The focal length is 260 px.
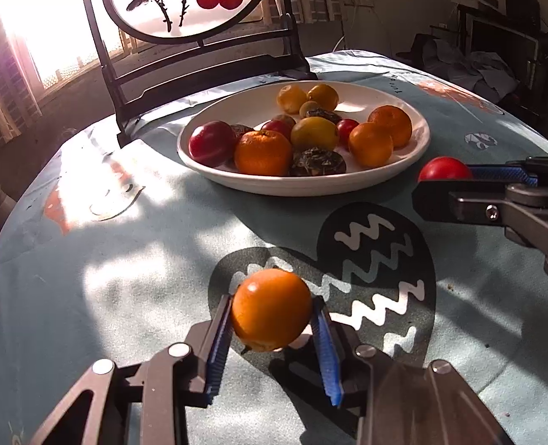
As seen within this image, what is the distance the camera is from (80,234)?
0.208 meters

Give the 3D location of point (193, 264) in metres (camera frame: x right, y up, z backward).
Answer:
(-0.055, -0.028, -0.169)

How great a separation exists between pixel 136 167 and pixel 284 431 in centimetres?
30.9

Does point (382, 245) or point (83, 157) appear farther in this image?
point (83, 157)

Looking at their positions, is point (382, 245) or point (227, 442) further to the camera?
point (382, 245)

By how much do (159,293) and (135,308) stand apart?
0.066 ft

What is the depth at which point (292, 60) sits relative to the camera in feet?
1.429

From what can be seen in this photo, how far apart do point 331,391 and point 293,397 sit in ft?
0.149

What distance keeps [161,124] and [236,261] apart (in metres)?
0.324

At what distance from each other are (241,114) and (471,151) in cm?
27.9

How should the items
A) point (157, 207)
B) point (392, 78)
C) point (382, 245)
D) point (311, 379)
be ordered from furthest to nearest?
point (392, 78), point (157, 207), point (382, 245), point (311, 379)

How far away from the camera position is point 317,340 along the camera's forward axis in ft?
0.326

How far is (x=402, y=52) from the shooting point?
39.66 inches

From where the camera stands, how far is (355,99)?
310 millimetres

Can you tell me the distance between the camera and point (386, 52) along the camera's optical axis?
102.6 centimetres

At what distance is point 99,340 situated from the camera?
0.130 m

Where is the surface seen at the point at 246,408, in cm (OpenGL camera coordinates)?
(-1.3, -9.0, -10.2)

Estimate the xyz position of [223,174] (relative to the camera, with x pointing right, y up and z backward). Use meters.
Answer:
(-0.034, 0.033, -0.174)

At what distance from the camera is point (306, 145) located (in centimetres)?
20.6

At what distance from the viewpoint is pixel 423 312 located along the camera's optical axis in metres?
0.124

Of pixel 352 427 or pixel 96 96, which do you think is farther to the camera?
pixel 96 96

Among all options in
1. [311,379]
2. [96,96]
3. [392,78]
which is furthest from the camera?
[96,96]

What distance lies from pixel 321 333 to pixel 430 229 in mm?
121
